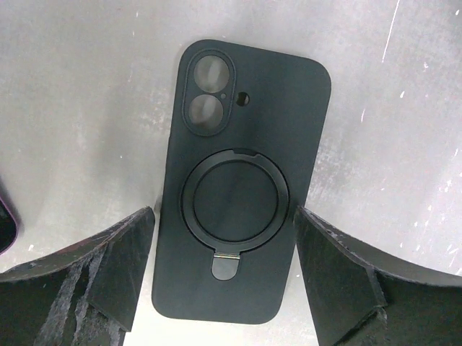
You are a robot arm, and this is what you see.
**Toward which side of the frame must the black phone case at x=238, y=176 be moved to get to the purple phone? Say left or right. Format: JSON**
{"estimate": "left"}

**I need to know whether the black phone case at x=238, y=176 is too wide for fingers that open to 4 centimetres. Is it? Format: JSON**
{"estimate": true}

